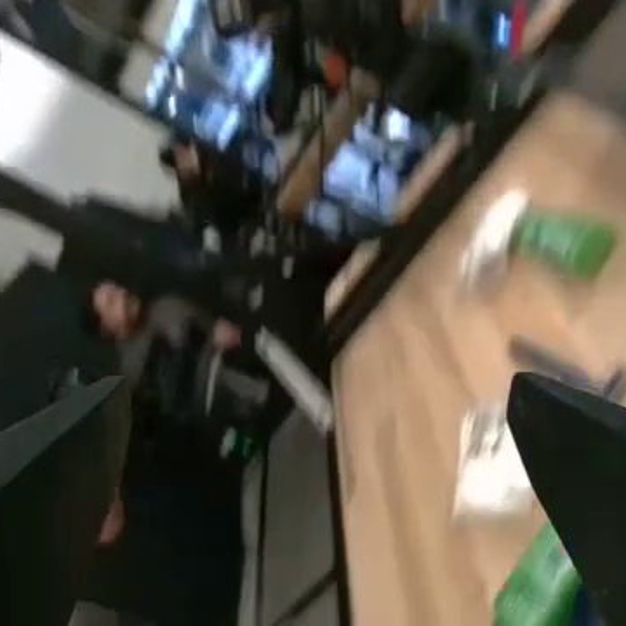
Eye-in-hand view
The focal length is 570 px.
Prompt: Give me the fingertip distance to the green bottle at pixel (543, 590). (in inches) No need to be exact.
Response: 10 inches

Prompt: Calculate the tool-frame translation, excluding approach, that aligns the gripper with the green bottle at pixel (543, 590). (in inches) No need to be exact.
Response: right 5 inches and down 7 inches

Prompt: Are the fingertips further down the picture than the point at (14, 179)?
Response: yes

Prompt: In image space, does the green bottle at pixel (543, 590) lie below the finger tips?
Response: yes

